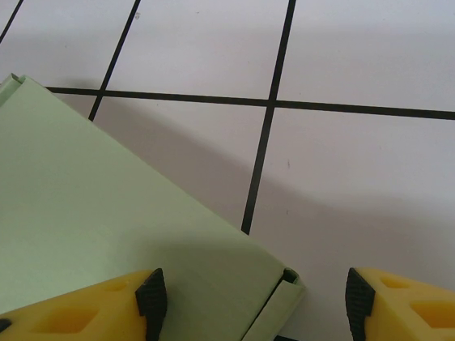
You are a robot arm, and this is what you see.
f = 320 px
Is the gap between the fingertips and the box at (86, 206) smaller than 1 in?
No.
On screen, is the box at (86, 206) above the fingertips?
Yes.
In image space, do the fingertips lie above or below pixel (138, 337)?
Above.
